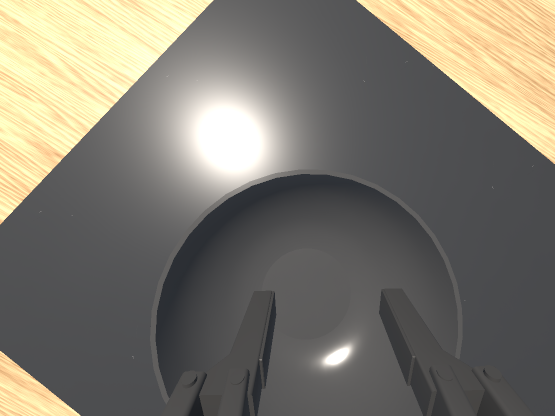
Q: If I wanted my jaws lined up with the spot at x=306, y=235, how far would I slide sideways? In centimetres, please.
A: left by 1.0 centimetres
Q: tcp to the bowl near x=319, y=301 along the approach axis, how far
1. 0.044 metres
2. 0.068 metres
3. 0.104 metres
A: 2.
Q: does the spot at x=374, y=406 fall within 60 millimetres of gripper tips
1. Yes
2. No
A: 2.
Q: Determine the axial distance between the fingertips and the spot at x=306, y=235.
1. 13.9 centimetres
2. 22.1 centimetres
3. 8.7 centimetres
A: 3.
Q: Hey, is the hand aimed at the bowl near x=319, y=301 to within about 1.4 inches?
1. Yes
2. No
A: 2.
